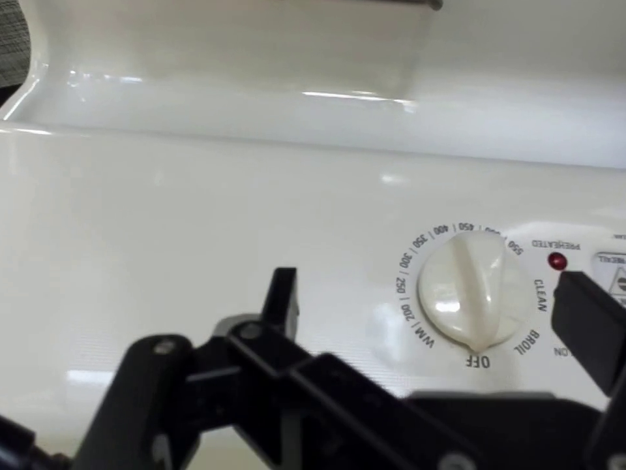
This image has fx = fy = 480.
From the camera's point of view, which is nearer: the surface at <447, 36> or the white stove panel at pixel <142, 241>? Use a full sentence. Between the surface at <447, 36> and the white stove panel at pixel <142, 241>, the one that comes first in depth is the white stove panel at pixel <142, 241>.
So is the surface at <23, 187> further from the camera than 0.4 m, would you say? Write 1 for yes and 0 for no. 0
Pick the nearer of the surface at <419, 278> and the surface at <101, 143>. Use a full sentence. Of the two, the surface at <419, 278> and the surface at <101, 143>, the one nearest the camera is the surface at <419, 278>.
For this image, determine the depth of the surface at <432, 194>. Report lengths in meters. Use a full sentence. The range from the camera to the surface at <432, 194> is 0.250 m.
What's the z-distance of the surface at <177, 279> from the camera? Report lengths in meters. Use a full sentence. The surface at <177, 279> lies at roughly 0.226 m from the camera.
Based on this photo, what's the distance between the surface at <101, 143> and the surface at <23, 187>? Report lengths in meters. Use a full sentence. Measured in 3D, the distance from the surface at <101, 143> to the surface at <23, 187> is 0.043 m.
